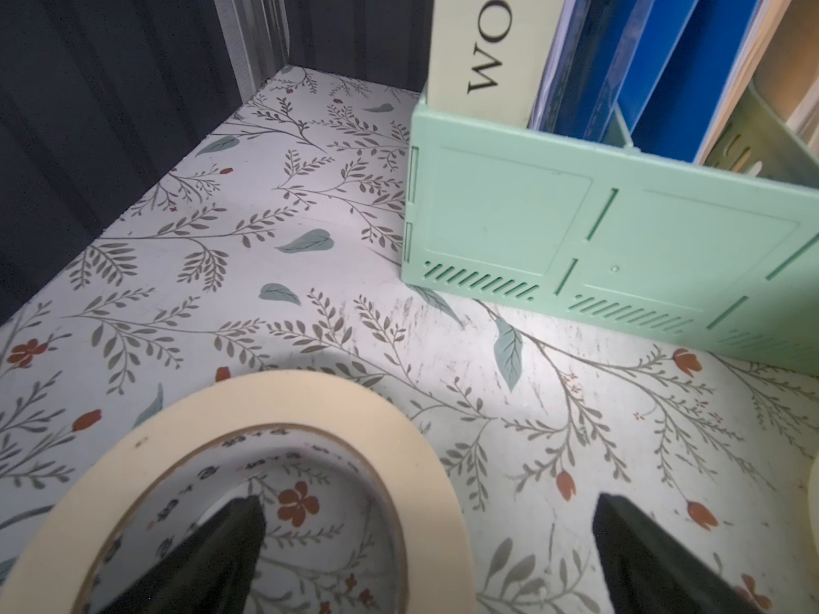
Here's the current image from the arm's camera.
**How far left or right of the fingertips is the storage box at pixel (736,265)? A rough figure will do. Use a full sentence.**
In the left-right direction, the storage box is displaced from the claw by 5 in right.

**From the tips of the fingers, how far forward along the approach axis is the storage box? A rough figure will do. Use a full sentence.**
The gripper's remaining advance to be level with the storage box is 3 in.

